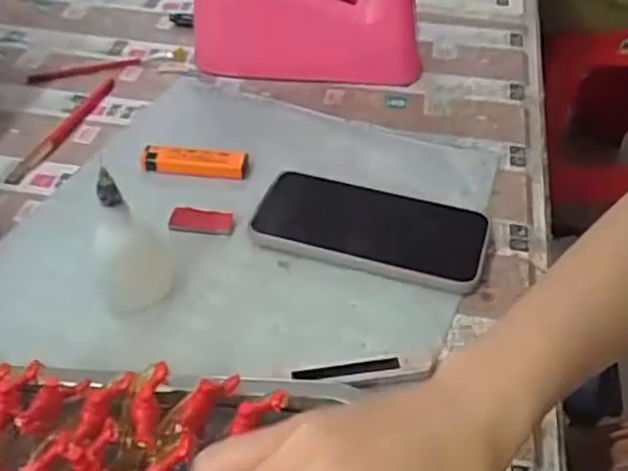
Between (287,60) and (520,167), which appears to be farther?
(287,60)

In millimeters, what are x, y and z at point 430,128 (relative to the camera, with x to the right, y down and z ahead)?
(101, -93, 600)

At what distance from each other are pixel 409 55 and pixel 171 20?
26.7 cm

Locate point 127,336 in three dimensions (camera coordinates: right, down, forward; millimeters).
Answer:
(-116, 63, 440)

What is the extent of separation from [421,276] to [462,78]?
0.884 feet

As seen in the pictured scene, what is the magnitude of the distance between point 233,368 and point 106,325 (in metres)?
0.09

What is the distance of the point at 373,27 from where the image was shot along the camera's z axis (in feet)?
2.01

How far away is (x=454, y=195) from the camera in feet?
1.74

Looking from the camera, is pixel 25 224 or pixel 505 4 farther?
pixel 505 4

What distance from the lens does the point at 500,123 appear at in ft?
1.96

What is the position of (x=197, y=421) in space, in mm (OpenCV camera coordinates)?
(-56, 90, 342)

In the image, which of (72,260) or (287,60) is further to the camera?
(287,60)

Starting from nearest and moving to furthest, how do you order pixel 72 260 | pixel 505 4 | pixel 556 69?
pixel 72 260
pixel 505 4
pixel 556 69

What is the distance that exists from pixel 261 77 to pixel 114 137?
0.15m

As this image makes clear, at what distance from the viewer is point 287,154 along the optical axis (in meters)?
0.55

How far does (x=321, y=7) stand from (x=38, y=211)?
0.29 m

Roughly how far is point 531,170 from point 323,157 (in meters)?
0.17

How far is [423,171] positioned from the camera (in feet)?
1.77

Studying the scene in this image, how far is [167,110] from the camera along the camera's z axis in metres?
0.61

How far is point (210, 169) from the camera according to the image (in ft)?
1.79

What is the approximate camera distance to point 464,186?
538mm

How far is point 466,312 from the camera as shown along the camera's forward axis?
1.469 ft

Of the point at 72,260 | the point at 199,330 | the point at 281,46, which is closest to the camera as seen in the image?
the point at 199,330
